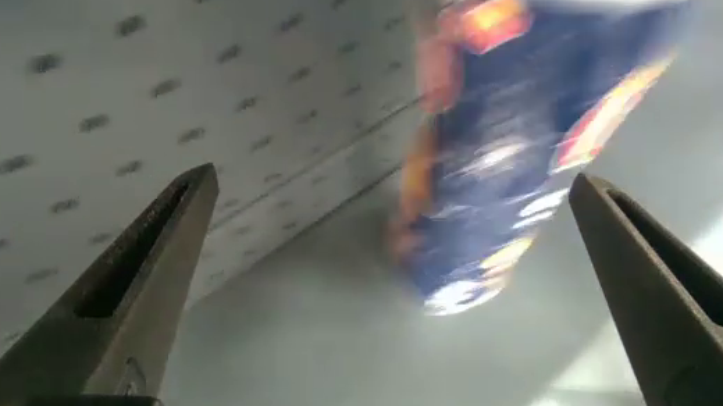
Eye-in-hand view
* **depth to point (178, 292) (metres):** 0.10
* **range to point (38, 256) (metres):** 0.16
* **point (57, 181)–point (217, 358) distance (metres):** 0.14
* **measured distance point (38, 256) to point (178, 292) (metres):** 0.10
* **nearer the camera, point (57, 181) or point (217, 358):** point (57, 181)
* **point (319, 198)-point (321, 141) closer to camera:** point (321, 141)
